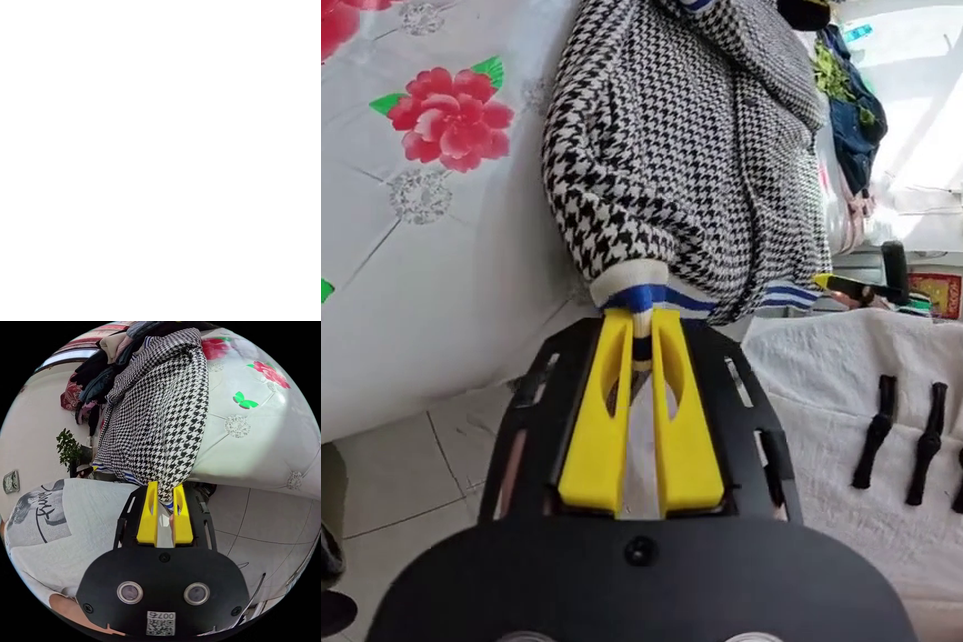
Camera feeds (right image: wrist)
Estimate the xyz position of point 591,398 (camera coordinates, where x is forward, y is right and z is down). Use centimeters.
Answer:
(8.5, -1.4, 2.1)

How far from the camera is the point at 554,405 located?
0.266 ft

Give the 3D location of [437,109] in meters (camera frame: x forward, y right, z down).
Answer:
(0.134, -0.121, -0.123)

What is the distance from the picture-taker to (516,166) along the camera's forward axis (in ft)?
0.562

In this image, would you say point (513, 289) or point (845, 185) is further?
point (845, 185)

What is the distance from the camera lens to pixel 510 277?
0.176 meters

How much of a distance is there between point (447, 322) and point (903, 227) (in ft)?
7.583

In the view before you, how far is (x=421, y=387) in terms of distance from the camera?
0.148 metres

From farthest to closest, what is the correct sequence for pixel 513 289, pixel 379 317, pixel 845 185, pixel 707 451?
pixel 845 185
pixel 513 289
pixel 379 317
pixel 707 451

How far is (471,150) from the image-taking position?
15.1 centimetres

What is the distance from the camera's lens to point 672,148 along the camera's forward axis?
241 mm

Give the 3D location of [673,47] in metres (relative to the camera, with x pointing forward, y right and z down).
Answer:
(0.238, 0.031, -0.273)

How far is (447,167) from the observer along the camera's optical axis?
14.4 centimetres

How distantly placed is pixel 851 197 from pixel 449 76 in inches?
38.50

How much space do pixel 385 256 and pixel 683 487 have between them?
0.557 feet

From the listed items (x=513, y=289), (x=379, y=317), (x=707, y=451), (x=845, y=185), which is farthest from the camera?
(x=845, y=185)

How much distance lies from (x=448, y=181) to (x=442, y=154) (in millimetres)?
17

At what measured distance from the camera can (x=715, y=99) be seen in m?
0.276

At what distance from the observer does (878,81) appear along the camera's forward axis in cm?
123.6

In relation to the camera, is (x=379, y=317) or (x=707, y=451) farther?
(x=379, y=317)

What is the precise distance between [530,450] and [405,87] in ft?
0.673

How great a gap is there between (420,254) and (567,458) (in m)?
0.140

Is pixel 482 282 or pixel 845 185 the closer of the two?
pixel 482 282
